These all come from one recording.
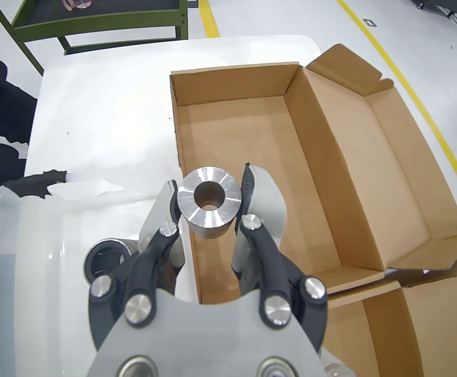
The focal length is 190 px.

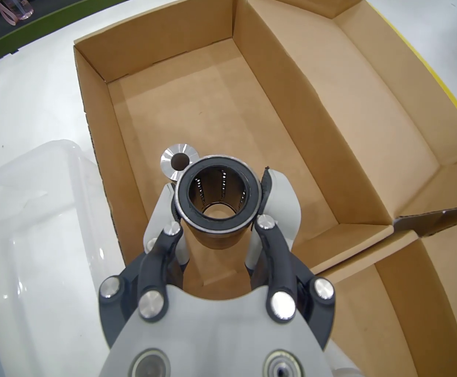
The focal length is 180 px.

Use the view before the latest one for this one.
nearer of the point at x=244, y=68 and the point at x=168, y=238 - the point at x=168, y=238
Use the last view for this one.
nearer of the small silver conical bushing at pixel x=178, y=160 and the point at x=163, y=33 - the small silver conical bushing at pixel x=178, y=160
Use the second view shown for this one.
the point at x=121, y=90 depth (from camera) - 23.4 cm
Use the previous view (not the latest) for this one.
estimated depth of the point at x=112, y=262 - 20.0 cm
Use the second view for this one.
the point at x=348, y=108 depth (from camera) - 16.8 cm
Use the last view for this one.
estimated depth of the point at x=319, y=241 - 17.3 cm
